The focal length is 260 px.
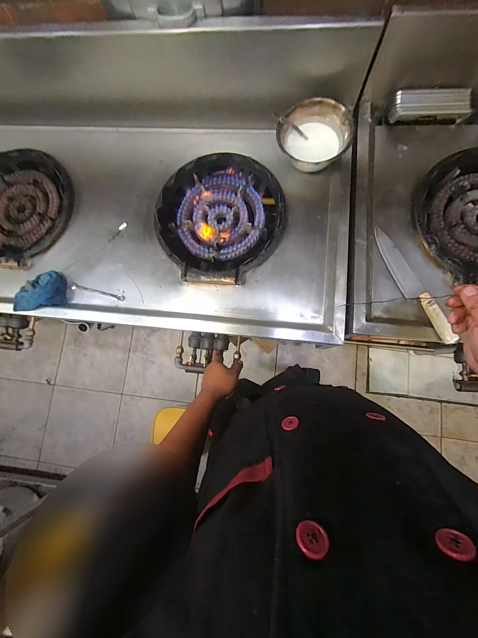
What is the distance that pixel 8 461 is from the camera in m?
1.398

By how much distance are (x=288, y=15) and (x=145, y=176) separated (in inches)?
18.41

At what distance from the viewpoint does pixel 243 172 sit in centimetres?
67.8

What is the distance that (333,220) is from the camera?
638mm

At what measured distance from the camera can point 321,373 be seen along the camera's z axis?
4.465 feet

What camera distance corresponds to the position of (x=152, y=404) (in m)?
1.404

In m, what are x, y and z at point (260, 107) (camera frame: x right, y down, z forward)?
(0.057, -0.574, 0.697)

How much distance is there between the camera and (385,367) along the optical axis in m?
1.365

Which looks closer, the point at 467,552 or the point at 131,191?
the point at 467,552

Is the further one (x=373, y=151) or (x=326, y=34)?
(x=373, y=151)

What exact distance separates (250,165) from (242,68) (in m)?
0.206

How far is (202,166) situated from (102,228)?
1.047ft

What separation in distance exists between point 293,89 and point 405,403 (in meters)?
1.388

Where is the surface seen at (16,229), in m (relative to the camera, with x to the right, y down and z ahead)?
(-0.637, -0.256, 0.735)

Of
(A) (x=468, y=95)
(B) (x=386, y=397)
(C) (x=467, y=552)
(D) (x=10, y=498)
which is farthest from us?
(B) (x=386, y=397)

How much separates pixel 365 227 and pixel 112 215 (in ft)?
2.159

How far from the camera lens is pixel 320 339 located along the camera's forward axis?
1.919 feet

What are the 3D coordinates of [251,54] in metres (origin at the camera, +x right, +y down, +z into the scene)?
(0.029, -0.607, 0.589)

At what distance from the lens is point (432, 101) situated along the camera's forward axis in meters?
0.621

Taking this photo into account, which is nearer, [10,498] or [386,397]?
[10,498]

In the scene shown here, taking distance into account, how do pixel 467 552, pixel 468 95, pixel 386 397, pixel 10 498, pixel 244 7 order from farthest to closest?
pixel 386 397
pixel 10 498
pixel 468 95
pixel 244 7
pixel 467 552

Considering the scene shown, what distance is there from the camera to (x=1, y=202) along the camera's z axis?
29.19 inches

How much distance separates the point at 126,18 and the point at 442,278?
2.986 feet
